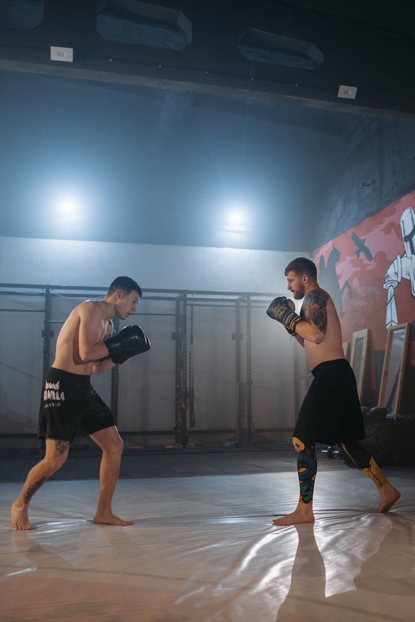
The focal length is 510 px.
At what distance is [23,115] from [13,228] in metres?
1.54

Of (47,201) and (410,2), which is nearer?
(410,2)

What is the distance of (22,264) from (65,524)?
208 inches

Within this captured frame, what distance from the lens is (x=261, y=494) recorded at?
11.3 ft

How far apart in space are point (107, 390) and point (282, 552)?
5.47 metres

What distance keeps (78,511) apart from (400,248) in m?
4.41

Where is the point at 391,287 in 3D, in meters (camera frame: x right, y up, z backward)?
(2.10, 0.27, -5.86)

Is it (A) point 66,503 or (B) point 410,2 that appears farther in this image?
(B) point 410,2

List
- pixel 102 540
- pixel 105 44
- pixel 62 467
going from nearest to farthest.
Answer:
pixel 102 540 → pixel 105 44 → pixel 62 467

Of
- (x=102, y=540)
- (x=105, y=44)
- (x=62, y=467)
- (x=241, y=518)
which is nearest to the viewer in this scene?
(x=102, y=540)

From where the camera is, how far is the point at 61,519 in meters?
2.68

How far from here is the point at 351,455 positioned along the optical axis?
2.69 meters

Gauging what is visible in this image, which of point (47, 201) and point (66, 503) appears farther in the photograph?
point (47, 201)

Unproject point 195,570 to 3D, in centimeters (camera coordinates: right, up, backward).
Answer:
(-4, -89, -175)

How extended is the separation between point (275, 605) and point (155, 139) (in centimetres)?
634

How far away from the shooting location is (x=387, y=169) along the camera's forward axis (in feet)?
19.9

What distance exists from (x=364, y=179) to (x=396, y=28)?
8.18ft

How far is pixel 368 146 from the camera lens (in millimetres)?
6477

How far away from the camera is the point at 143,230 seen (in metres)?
7.50

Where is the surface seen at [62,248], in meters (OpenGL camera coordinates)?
(-2.06, 0.88, -7.28)

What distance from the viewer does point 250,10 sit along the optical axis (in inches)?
157

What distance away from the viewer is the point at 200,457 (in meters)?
5.80

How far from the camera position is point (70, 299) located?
23.8 ft
